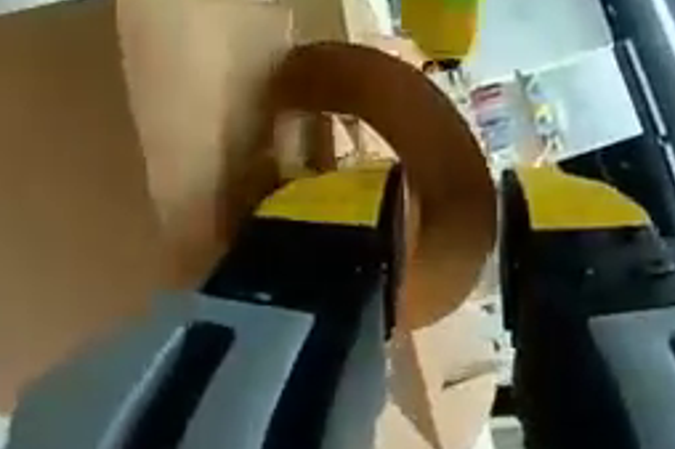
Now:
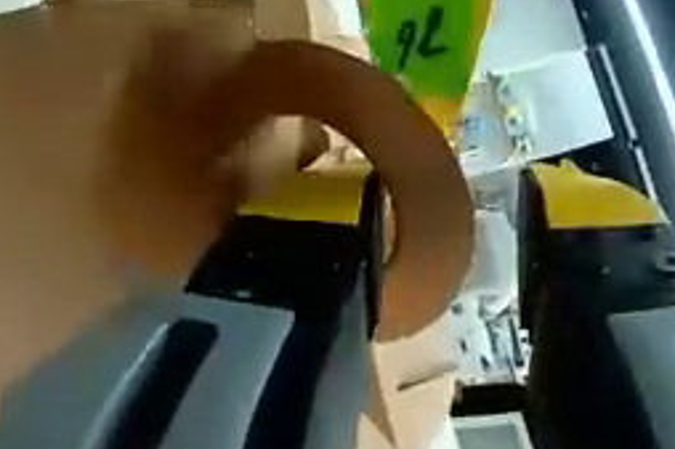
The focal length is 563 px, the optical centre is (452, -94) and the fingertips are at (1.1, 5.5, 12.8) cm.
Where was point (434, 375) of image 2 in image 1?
[472, 375]
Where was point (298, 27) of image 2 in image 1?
[335, 28]
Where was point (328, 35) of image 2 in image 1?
[363, 34]
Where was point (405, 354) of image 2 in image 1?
[444, 353]
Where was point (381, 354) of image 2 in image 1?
[423, 353]
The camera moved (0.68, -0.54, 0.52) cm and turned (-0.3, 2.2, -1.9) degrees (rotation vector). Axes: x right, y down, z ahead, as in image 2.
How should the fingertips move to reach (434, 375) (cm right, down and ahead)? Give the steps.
Match in image 1: (472, 375)
Lens distortion: too large to triangulate
Depth: about 22.4 cm
Right of the camera: about -1.0 cm
Down from the camera: about 25.3 cm
Offset = (right, down, depth) - fingertips = (-1.0, 25.3, 22.4) - (1.1, 5.5, 12.8) = (-2.1, 19.8, 9.6) cm
Between the fingers? no
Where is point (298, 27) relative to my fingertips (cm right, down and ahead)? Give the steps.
Match in image 1: (335, 28)
Lens distortion: too large to triangulate
Depth: about 29.5 cm
Right of the camera: about -8.4 cm
Down from the camera: about 6.7 cm
Offset = (right, down, depth) - fingertips = (-8.4, 6.7, 29.5) - (1.1, 5.5, 12.8) = (-9.5, 1.2, 16.7) cm
Between the fingers? no
